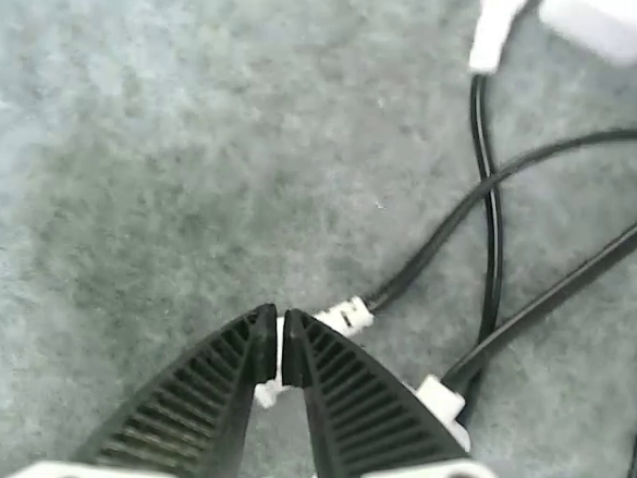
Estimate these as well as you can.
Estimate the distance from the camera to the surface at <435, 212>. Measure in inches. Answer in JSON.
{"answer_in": 5.8}
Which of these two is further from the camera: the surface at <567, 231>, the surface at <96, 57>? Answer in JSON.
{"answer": "surface at <96, 57>"}
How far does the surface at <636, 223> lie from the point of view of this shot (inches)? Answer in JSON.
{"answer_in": 5.5}
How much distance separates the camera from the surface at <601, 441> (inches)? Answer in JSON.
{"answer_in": 5.7}
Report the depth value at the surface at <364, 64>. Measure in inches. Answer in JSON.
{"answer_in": 5.7}
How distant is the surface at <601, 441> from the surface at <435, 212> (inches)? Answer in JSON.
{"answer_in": 3.2}
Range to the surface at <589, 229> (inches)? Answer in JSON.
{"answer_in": 5.5}
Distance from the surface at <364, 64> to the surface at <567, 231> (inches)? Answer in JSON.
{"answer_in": 2.9}
